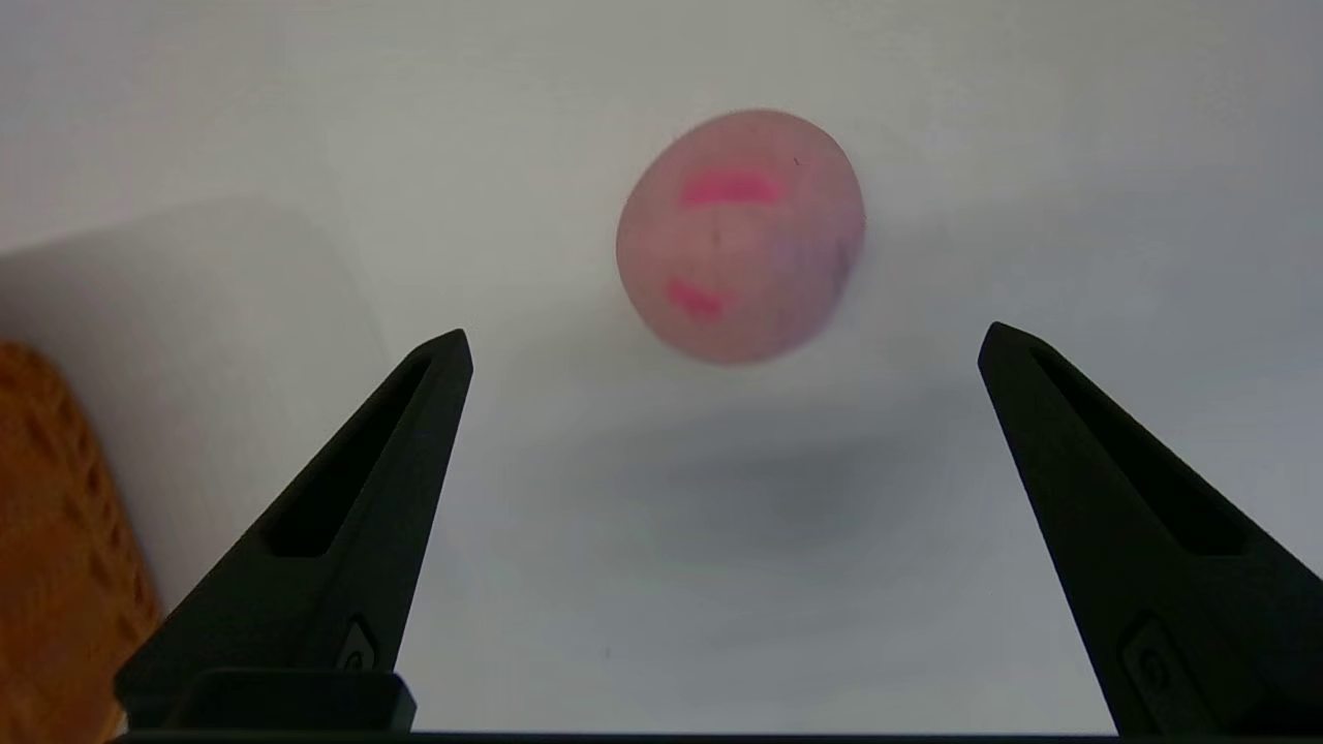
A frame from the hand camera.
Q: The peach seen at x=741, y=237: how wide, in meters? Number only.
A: 0.075
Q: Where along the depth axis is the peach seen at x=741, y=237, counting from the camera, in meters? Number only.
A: 0.209
